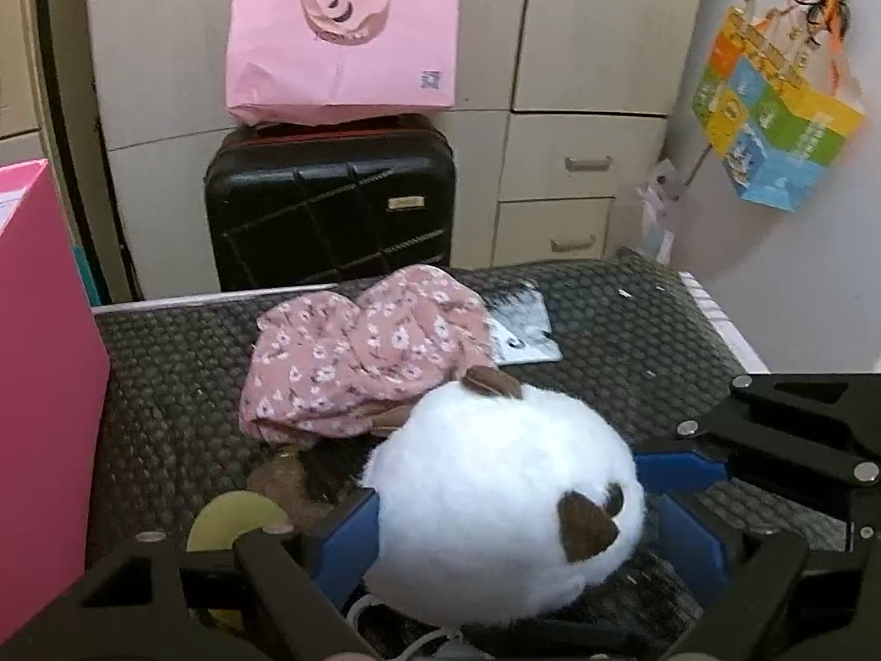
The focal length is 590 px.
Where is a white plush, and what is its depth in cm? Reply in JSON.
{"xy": [473, 478], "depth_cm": 13.4}
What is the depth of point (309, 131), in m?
0.741
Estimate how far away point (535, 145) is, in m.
1.023
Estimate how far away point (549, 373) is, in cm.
26.9
